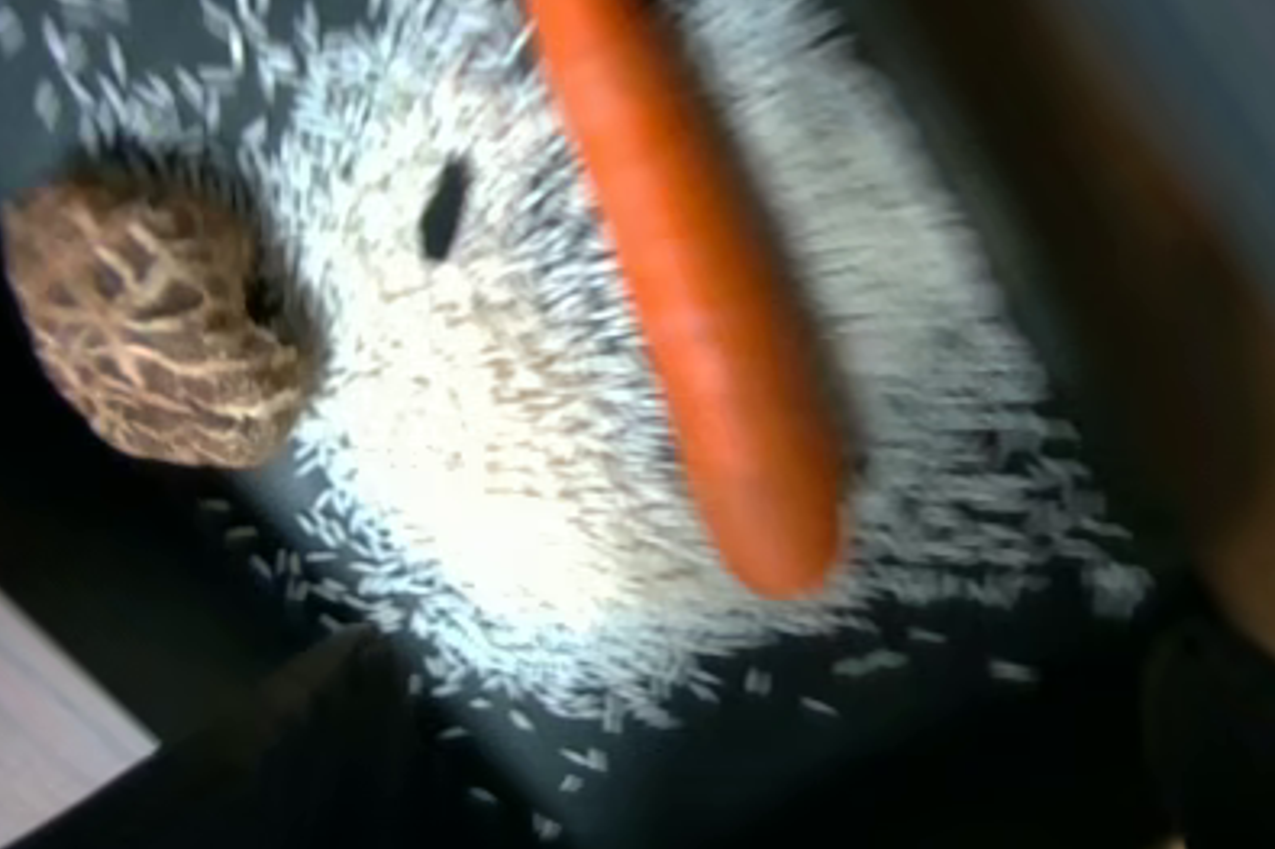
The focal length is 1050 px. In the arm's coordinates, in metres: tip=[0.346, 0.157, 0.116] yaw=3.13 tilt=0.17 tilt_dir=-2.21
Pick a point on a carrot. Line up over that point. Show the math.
Carrot: at (711, 292)
Where the gripper would land: (718, 303)
Error right in the image ≈ -0.001 m
Error up in the image ≈ 0.002 m
Image right, in the arm's axes = (cos(yaw), sin(yaw)) = (cos(3.13), sin(3.13)) = (-1.000, 0.012)
Image up, in the arm's axes = (-sin(yaw), cos(yaw)) = (-0.012, -1.000)
Move = error right × image right + error up × image up = -0.001 × (-1.000, 0.012) + 0.002 × (-0.012, -1.000) = (0.001, -0.002) m
Goal = tip + move = (0.346, 0.157) + (0.001, -0.002) = (0.347, 0.155) m
Distance to move = √(0.001² + (-0.002)²) = 0.002 m
Lined up before the move (within 0.02 m)? 0.002 < 0.02, so yes
